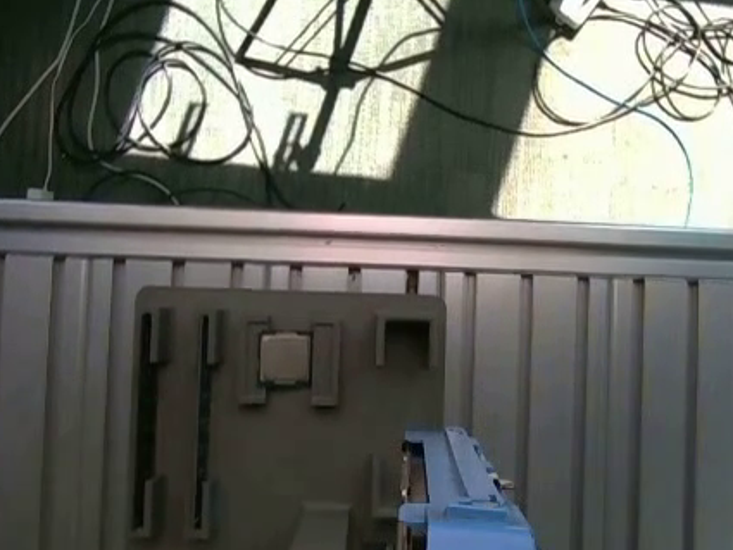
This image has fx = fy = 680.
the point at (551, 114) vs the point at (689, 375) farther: the point at (551, 114)
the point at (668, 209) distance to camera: 133 centimeters
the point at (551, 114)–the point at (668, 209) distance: 30 centimeters
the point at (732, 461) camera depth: 46 centimeters
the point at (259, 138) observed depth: 135 centimeters
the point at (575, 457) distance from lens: 46 centimeters
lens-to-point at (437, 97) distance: 135 centimeters
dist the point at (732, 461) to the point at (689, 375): 7 centimeters
